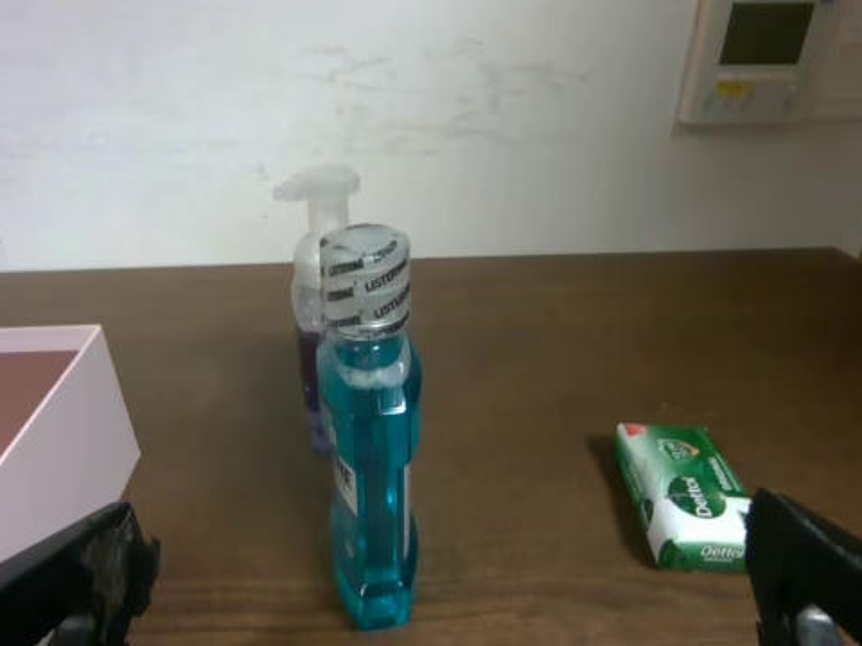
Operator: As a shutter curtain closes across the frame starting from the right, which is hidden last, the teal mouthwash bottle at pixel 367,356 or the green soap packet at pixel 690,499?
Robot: the teal mouthwash bottle
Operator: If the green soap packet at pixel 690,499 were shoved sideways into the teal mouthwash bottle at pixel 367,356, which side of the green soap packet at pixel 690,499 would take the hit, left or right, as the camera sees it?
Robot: left
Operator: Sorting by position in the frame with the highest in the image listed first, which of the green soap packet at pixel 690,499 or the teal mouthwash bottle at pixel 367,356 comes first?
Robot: the teal mouthwash bottle
